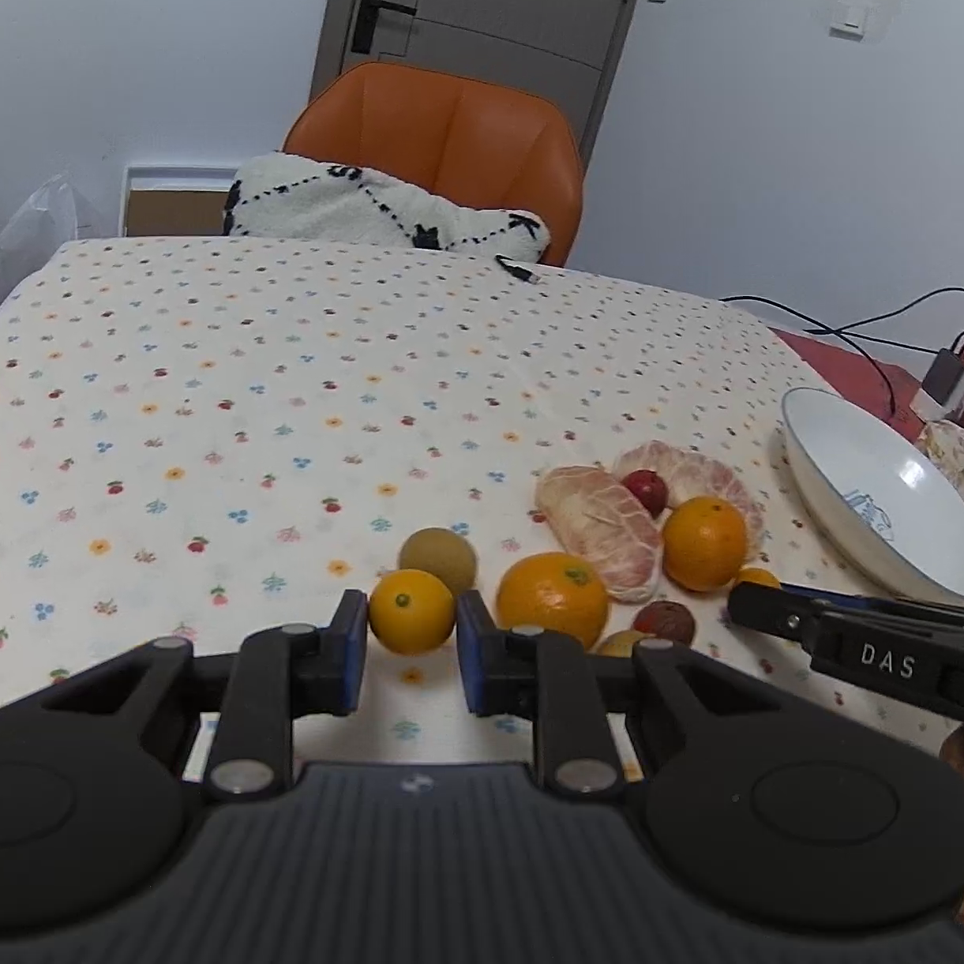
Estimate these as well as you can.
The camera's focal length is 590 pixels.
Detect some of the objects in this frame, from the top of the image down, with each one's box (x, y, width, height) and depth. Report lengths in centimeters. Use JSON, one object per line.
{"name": "orange leather chair", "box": [283, 62, 300, 203], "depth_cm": 83.8}
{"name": "black and white blanket", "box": [223, 152, 327, 110], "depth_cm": 74.4}
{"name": "peeled pomelo segment", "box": [612, 441, 152, 119], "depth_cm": 27.6}
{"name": "peeled pomelo segment", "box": [536, 466, 126, 137], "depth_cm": 23.6}

